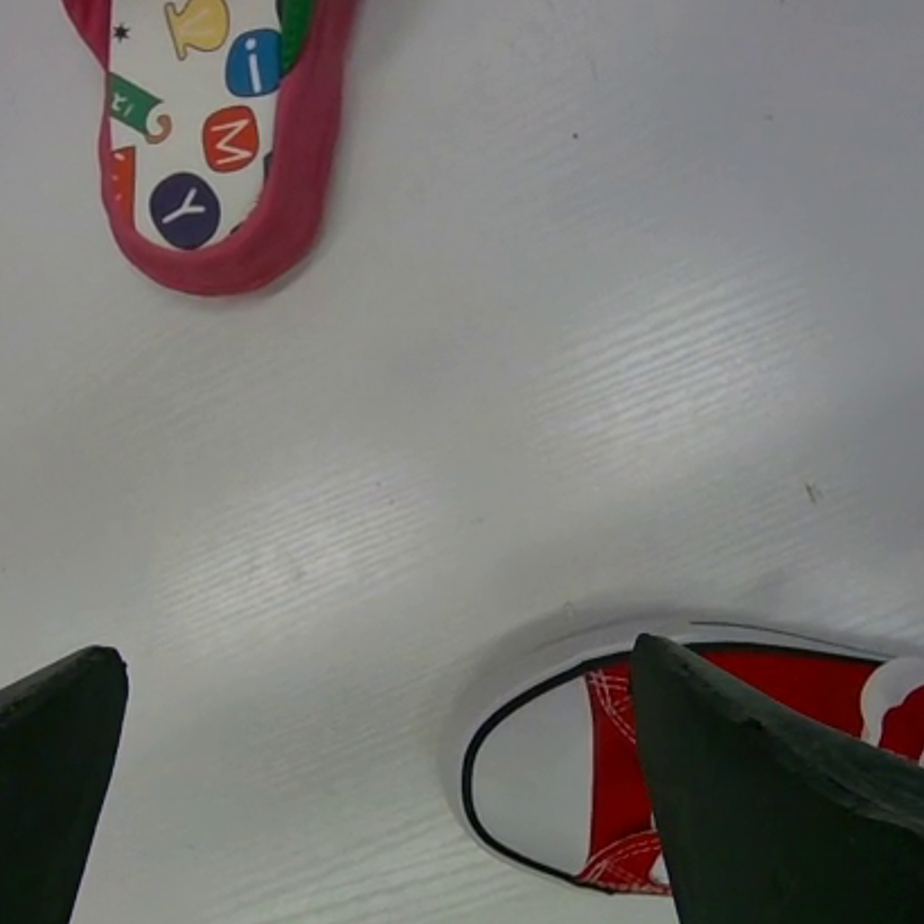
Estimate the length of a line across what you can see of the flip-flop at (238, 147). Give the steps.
Actual size: about 8.2 cm
Endpoints: (100, 147), (334, 147)
Size in the image = 334 - 100 = 234 px
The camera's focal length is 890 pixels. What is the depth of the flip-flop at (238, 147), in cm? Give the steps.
Distance from the camera = focal length * actual size / size in the image = 890 * 8.2 / 234 = 31.2 cm
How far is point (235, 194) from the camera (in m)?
0.299
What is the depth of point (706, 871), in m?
0.113
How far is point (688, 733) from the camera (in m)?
0.119
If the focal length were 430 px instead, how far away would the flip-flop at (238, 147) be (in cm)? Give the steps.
Distance from the camera = focal length * actual size / size in the image = 430 * 8.2 / 234 = 15.1 cm
